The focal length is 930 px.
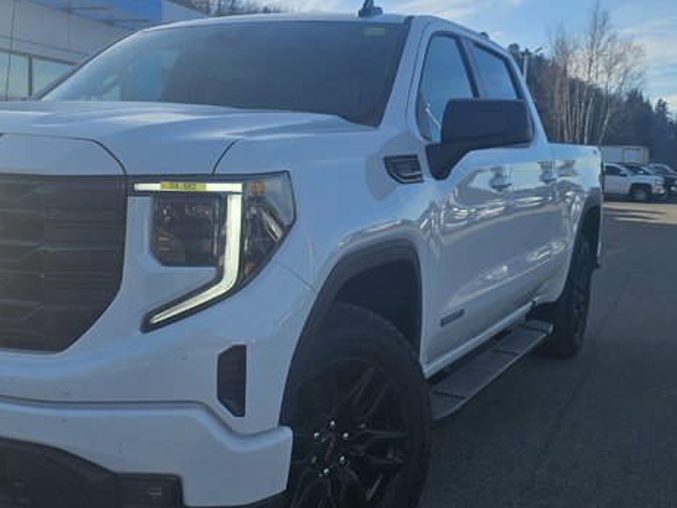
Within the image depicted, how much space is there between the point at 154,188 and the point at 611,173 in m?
42.2

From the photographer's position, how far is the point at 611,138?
71126 millimetres

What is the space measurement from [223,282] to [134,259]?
231 millimetres

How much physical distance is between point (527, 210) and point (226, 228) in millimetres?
2775

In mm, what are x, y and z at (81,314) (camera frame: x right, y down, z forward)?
(-646, 153, 2282)

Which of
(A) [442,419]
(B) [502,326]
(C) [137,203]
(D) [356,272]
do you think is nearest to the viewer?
(C) [137,203]

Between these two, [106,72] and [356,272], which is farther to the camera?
[106,72]

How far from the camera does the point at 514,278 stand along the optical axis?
4.71 m

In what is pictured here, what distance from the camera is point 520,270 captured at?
4.81m

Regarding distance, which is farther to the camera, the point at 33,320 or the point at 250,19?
the point at 250,19

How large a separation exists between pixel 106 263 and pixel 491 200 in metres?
2.24

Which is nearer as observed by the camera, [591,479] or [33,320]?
[33,320]

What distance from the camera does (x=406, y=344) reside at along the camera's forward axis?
3.04m

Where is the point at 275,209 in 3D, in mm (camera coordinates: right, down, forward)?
(-168, -119, 2443)

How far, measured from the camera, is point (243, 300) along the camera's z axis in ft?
7.63

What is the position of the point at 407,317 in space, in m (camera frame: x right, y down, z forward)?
(0.24, 0.23, 3.36)

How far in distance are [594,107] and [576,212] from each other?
55.3 metres

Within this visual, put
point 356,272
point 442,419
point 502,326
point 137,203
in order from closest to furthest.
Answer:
point 137,203
point 356,272
point 442,419
point 502,326

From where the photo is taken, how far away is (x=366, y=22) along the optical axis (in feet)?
13.2

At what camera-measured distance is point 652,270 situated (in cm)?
1219

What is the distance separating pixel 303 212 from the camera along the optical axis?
99.9 inches

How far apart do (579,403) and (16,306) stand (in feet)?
12.6

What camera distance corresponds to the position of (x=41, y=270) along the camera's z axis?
2.30 meters
